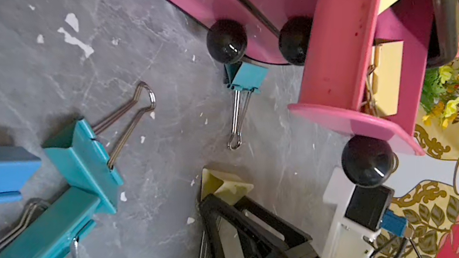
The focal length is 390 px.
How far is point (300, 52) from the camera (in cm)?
25.7
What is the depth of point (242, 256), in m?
0.355
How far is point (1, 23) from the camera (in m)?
0.184
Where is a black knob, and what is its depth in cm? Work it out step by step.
Location: (367, 154)
Opposite edges: (342, 155), (395, 169)
Apparent span = sqrt((395 - 342)**2 + (169 - 155)**2) = 55 px
Actual span ~ 3.1 cm
Depth = focal length * actual span / apparent span = 390 * 3.1 / 55 = 22.0 cm
